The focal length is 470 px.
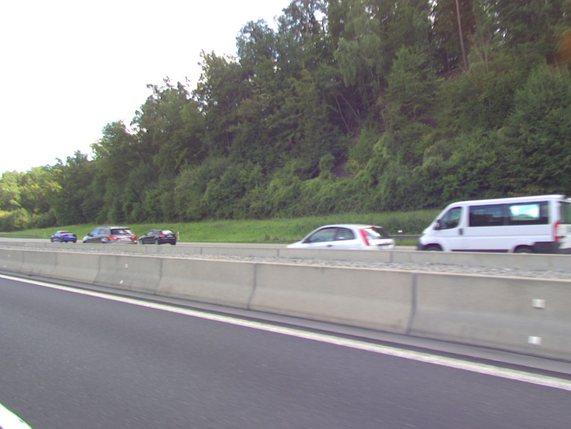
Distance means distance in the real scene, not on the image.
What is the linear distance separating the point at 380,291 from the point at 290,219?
5540cm

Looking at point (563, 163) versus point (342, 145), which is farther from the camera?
point (342, 145)

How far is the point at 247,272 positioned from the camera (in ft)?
30.2

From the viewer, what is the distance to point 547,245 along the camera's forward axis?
13.0 metres

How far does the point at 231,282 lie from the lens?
9501 millimetres

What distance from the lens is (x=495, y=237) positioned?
1408cm

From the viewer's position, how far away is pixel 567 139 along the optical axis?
39476mm

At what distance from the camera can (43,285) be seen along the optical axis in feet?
47.0

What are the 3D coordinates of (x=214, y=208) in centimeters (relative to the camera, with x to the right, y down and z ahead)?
(-1062, -90, 7322)

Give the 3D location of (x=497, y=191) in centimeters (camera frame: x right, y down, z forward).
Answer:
(2042, -215, 4410)

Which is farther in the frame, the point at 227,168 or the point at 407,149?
the point at 227,168

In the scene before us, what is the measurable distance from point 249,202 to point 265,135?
15361 mm

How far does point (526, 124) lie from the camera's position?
140ft

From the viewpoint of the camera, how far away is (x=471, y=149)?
44.5 metres

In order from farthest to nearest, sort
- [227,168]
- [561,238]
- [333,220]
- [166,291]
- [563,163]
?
[227,168] → [333,220] → [563,163] → [561,238] → [166,291]

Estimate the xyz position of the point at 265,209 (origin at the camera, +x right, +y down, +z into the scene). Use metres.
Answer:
(-2.63, -0.64, 64.77)

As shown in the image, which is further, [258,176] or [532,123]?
[258,176]

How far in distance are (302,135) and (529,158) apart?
4150 cm

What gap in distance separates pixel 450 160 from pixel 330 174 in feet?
68.0

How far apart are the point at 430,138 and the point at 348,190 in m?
11.6

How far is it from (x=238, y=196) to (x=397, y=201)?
94.0 feet

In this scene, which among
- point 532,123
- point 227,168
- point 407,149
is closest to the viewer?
point 532,123

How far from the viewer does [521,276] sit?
658 cm
